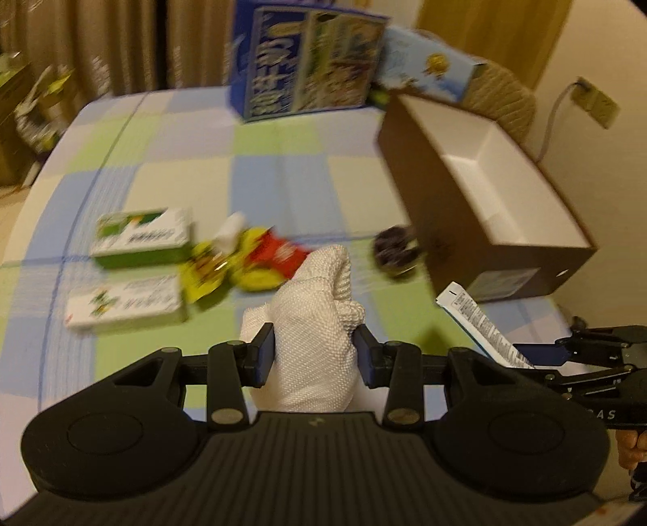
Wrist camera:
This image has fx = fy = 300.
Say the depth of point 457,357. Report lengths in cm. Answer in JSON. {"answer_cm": 8.7}
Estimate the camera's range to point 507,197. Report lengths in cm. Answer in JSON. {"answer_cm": 48.4}
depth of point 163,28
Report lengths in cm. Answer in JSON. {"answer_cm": 99.6}
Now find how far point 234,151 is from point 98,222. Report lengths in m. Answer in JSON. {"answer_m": 0.237}
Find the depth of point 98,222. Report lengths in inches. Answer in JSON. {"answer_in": 11.0}
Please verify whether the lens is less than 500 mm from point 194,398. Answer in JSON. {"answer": true}
